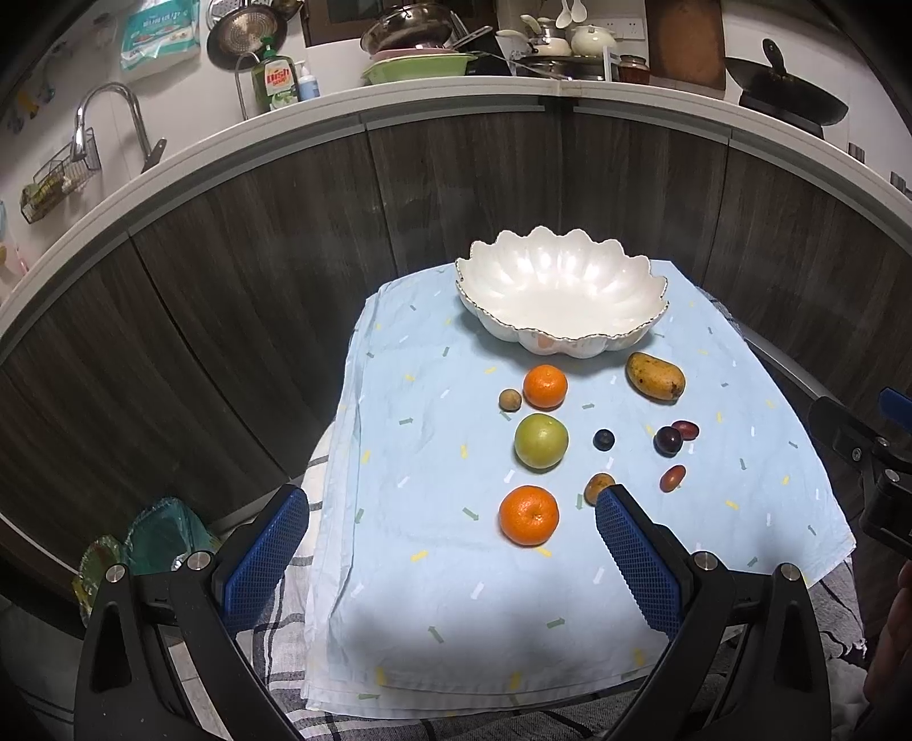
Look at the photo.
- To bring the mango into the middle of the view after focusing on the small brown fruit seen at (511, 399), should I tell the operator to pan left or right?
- Right.
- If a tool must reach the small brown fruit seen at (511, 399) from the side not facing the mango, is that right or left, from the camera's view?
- Left.
